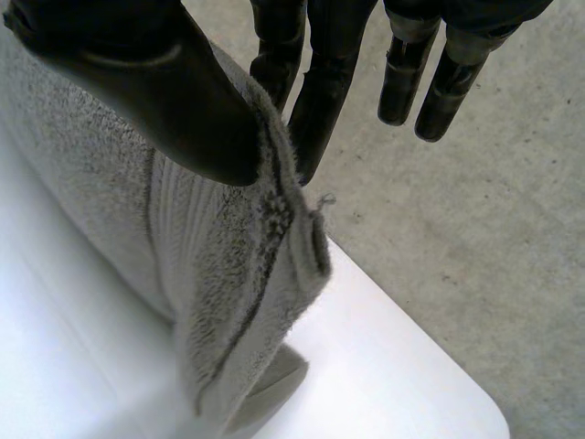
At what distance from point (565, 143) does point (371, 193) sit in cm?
32.0

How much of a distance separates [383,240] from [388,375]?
26.9cm

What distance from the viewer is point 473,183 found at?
62.8 cm

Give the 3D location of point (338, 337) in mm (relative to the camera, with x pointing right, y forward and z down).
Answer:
(71, 520, 176)

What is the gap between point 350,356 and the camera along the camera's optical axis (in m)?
0.505

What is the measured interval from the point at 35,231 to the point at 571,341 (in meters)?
0.768

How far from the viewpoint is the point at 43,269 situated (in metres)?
0.316

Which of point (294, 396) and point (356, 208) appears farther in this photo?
point (356, 208)

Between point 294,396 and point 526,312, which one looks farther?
point 526,312

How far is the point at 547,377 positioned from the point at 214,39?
963 millimetres

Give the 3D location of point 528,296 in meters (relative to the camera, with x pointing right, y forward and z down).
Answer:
(0.407, 0.607, 0.136)

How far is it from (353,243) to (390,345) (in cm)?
22.5

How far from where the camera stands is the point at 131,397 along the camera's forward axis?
0.282 meters

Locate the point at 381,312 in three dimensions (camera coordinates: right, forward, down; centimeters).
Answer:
(16.7, 65.1, 17.3)

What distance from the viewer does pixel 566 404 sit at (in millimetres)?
598

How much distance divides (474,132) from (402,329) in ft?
1.214

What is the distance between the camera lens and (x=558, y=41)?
55.0 cm

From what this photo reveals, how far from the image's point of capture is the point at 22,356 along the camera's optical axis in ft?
0.853

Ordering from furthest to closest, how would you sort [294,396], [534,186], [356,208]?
[356,208] → [534,186] → [294,396]

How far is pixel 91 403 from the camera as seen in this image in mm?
263

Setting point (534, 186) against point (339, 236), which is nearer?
point (534, 186)

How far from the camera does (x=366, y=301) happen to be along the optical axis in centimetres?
65.2

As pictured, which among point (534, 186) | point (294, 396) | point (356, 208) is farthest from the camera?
point (356, 208)
